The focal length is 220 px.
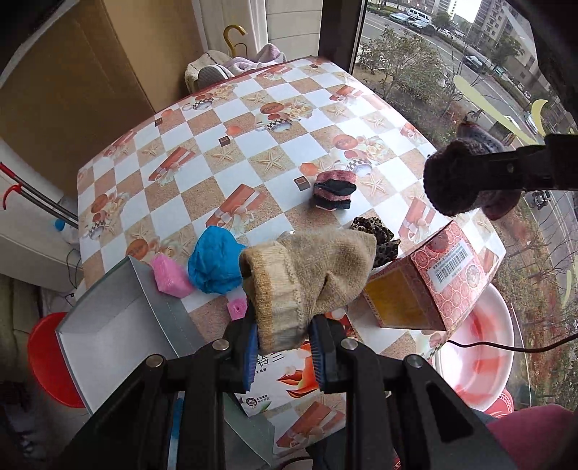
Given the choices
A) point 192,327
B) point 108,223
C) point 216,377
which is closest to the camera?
point 216,377

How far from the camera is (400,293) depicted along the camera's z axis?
0.20 meters

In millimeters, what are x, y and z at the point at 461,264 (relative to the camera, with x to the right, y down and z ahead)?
(163, 16, 155)

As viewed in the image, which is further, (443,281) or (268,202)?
(268,202)

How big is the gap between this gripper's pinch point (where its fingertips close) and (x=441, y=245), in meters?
0.15

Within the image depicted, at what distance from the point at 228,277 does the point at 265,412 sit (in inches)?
7.69

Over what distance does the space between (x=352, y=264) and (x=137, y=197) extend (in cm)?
41.1

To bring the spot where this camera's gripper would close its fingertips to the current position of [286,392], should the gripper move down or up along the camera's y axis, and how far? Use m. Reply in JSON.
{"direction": "down", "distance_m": 0.122}

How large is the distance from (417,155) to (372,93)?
220 millimetres

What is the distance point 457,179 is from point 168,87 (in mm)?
803

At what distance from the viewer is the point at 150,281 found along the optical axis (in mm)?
233

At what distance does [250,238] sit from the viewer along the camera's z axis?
1.064ft

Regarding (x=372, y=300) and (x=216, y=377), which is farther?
(x=372, y=300)

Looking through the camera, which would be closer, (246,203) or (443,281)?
(443,281)

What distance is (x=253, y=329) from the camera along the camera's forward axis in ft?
0.29

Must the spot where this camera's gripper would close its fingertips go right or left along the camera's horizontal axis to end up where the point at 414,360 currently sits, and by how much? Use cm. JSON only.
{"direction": "right", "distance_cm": 4.8}

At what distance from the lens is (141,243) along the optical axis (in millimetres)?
324

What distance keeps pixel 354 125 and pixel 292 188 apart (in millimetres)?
214

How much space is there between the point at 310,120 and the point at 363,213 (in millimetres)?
227

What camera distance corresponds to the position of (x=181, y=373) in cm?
6.4

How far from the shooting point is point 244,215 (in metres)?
0.34

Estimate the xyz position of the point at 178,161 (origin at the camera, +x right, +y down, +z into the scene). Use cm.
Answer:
(-20.3, -16.6, 37.3)

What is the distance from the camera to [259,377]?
0.679ft

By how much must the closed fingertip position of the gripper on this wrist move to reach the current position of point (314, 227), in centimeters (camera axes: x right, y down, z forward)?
(4.7, -6.4, 19.8)

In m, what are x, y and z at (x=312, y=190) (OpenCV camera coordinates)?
(0.047, -0.090, 0.348)

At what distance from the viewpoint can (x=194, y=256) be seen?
0.865 ft

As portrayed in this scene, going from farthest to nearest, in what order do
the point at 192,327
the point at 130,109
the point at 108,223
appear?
1. the point at 130,109
2. the point at 108,223
3. the point at 192,327
